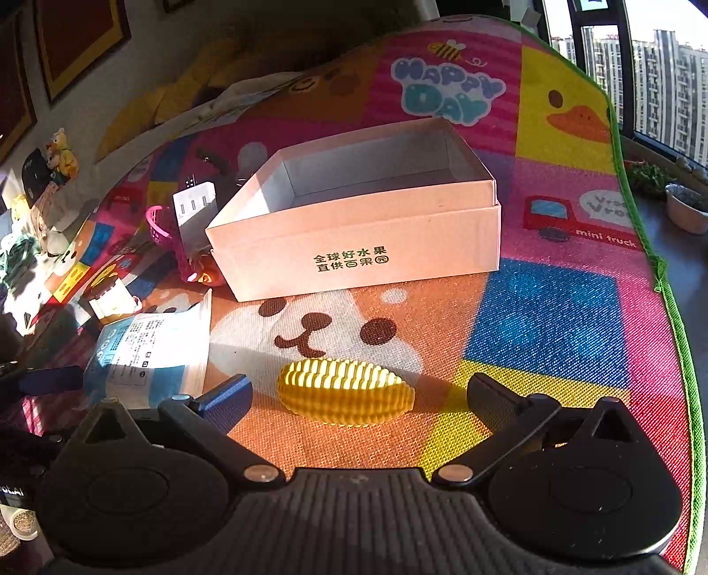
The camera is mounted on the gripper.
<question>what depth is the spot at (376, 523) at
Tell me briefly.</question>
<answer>From where the picture was taken, the spot at (376, 523) is about 43mm away.</answer>
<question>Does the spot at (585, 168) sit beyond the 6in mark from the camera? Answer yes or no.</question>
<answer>Yes</answer>
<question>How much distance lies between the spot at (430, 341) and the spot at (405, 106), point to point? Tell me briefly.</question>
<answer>A straight line from the spot at (430, 341) to the spot at (405, 106) would be 316mm long.</answer>
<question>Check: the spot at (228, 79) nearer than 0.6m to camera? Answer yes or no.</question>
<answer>No</answer>
